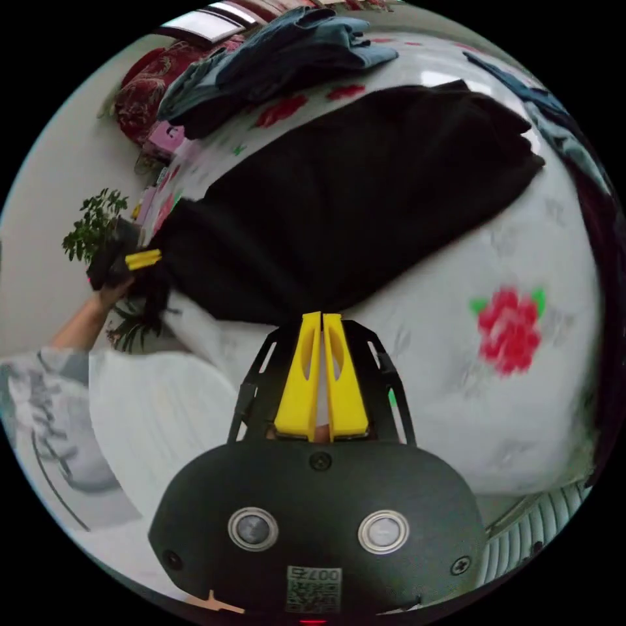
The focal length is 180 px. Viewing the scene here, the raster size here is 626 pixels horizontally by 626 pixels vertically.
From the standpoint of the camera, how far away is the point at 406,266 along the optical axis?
0.500 feet

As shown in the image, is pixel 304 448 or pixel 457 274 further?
pixel 457 274

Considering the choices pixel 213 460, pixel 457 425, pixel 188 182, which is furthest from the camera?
pixel 188 182

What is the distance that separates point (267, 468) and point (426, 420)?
161mm

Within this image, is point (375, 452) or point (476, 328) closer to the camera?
point (375, 452)

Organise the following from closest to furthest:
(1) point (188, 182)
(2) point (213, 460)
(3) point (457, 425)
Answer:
(2) point (213, 460) → (3) point (457, 425) → (1) point (188, 182)

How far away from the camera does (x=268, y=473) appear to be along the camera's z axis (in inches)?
1.55

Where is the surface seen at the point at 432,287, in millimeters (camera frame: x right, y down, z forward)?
(106, -29, 142)

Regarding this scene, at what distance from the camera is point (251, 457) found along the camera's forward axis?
0.142 feet

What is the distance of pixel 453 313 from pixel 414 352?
0.05 meters

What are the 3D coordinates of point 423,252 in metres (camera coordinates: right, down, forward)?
(0.102, -0.062, 0.144)

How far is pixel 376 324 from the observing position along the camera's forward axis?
164 millimetres

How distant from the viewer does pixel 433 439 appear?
0.428 ft

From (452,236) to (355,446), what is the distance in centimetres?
18.5

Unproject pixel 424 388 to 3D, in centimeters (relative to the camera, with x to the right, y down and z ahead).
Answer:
(10.0, 6.3, 14.0)

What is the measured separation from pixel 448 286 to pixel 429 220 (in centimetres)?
6.5

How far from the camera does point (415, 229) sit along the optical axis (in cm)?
14.2

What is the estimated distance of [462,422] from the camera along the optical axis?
0.12 m

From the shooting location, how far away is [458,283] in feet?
0.43

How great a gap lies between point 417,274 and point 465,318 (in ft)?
0.20

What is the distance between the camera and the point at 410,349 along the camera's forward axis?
14.9 cm

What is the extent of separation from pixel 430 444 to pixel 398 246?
0.19 metres

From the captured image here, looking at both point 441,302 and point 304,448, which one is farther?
point 441,302
